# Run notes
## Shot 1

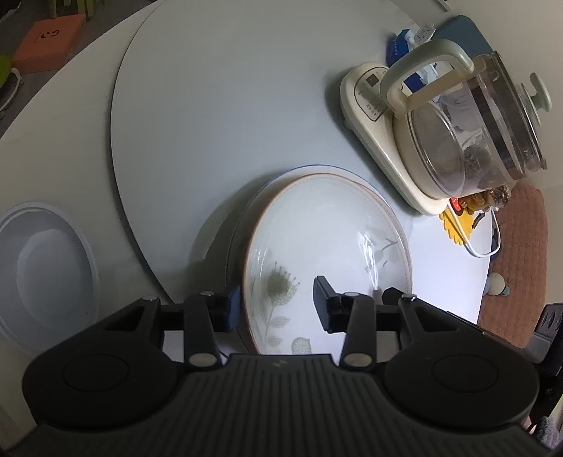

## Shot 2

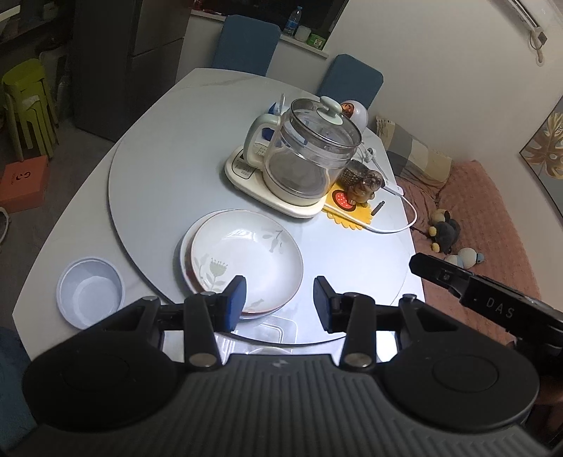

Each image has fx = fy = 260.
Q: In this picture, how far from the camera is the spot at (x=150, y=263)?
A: 40cm.
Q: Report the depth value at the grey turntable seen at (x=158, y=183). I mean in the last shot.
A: 50cm.
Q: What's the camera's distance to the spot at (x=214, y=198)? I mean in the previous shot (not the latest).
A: 23cm.
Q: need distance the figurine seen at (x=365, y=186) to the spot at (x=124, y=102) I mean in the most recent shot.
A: 138cm.
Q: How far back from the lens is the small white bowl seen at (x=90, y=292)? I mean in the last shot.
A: 34cm.
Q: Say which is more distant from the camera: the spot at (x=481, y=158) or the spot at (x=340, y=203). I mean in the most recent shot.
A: The spot at (x=481, y=158).
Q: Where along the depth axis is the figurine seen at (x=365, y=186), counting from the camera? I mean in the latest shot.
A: 63cm.
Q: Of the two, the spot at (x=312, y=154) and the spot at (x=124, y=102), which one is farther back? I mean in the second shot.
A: The spot at (x=124, y=102).
